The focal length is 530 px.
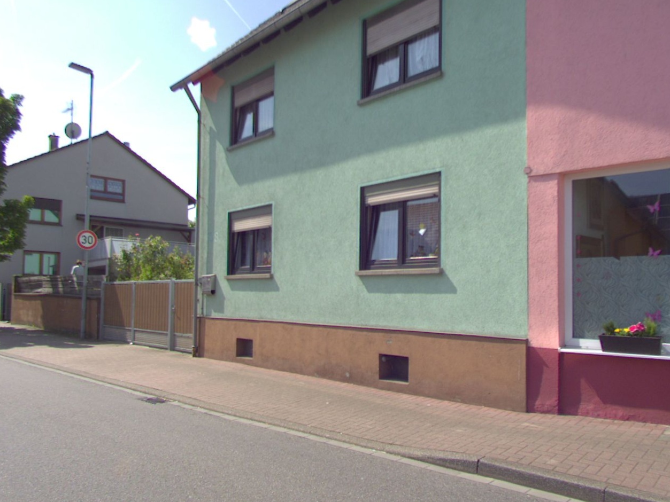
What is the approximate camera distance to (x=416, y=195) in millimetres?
7613

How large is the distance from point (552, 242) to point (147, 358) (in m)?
9.32

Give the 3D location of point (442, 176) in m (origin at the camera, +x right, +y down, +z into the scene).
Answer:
(1.47, -0.99, 7.29)

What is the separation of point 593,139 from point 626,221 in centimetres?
155

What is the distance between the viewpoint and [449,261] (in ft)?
23.1

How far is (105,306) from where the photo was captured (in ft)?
52.3

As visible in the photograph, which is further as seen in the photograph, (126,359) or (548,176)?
(126,359)

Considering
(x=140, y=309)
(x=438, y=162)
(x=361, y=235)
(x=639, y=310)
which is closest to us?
(x=639, y=310)

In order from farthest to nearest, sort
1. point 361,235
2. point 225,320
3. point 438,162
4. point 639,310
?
1. point 225,320
2. point 361,235
3. point 438,162
4. point 639,310

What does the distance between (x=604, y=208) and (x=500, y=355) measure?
2218 millimetres

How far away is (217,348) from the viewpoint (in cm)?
1113

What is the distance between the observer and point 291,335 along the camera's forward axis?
30.7 feet

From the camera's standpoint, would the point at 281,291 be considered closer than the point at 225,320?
Yes

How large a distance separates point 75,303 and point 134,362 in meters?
7.08

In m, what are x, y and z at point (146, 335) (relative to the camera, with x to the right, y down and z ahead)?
(-4.88, 2.14, 13.89)

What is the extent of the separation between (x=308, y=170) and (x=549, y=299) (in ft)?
15.7

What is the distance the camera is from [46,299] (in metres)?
19.2

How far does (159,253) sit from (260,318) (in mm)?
9985

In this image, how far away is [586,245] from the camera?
6042 mm

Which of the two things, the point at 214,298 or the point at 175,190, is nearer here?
the point at 214,298

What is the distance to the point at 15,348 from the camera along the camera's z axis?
14388 mm

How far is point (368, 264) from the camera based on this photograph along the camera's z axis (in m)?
8.14

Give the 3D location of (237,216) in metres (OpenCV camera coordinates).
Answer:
(-1.99, -0.70, 11.03)
